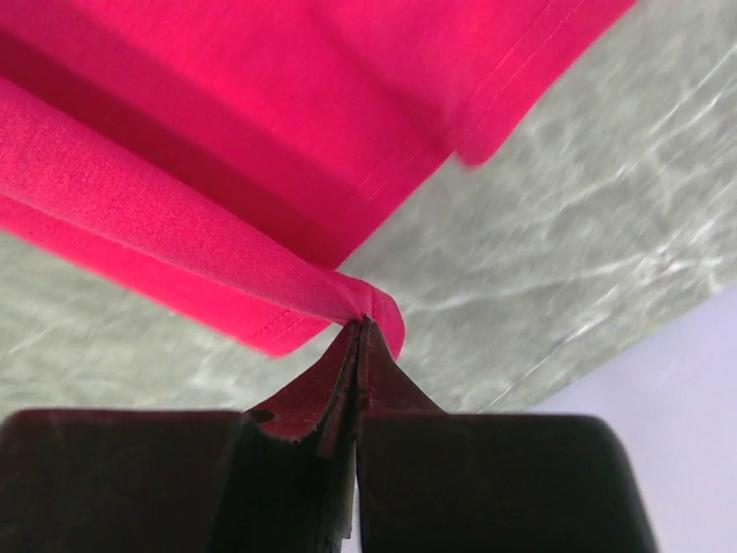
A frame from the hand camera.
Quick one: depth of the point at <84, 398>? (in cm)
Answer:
21.0
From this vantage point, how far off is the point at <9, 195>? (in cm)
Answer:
13.7
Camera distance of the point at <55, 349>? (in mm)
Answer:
187
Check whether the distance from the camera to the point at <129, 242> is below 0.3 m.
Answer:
Yes.
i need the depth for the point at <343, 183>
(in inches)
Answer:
6.6
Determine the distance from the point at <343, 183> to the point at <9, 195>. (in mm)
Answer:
105
